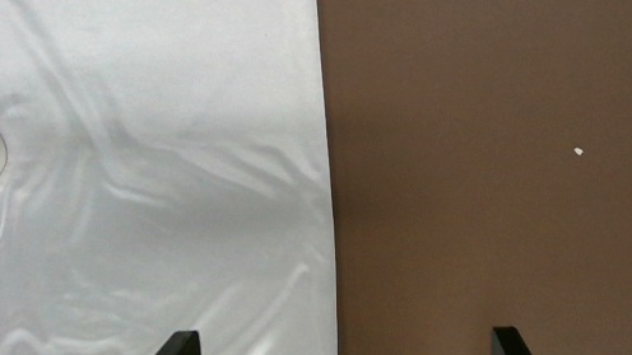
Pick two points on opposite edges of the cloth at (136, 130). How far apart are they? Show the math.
Actual size ≈ 41.1 cm
Edge pixels: (0, 130), (324, 130)
Size in pixels = 324 - 0 = 324 px
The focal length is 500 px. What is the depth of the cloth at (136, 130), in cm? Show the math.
Distance = focal length * actual size / size in pixels = 500 * 41.1 / 324 = 63.4 cm
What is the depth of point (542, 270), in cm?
63.3
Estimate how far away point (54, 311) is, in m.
0.675
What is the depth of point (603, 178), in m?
0.601
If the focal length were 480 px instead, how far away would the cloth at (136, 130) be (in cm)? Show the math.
Distance = focal length * actual size / size in pixels = 480 * 41.1 / 324 = 60.9 cm
